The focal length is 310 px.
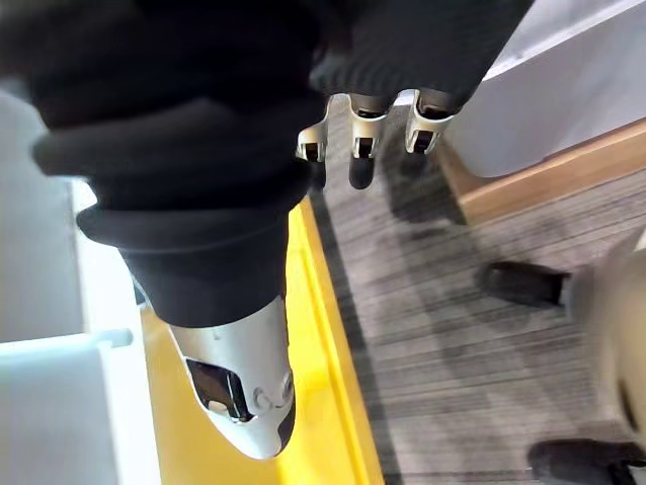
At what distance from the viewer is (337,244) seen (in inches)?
26.83

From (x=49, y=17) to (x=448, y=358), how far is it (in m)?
0.625

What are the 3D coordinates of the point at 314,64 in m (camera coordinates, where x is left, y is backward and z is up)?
(0.001, -0.053, 0.030)

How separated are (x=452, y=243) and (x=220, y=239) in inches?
23.08

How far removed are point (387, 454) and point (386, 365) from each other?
0.165m

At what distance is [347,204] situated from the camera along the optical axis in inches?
26.94

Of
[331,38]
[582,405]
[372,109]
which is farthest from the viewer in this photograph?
[582,405]

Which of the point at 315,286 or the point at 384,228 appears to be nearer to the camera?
the point at 315,286

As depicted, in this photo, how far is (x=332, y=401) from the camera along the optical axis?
16.32 inches

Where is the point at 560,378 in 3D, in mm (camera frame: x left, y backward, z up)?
(-372, -481, -213)

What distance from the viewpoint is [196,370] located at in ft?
0.210

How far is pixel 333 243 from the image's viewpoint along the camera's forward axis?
0.687 metres

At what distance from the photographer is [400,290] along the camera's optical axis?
60.8 centimetres

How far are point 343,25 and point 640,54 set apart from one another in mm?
254

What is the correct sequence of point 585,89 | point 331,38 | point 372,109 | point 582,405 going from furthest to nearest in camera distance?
point 582,405 > point 585,89 > point 372,109 > point 331,38

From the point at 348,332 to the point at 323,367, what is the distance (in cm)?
22.0

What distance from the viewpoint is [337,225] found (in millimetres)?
688

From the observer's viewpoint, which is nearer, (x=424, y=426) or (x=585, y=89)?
(x=585, y=89)

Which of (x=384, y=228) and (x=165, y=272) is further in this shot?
(x=384, y=228)

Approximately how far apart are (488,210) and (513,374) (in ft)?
0.902

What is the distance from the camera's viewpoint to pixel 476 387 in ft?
1.730

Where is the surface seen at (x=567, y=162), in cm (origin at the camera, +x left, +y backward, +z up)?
(-29.2, -37.8, 9.5)

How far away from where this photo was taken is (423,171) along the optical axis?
0.619 metres
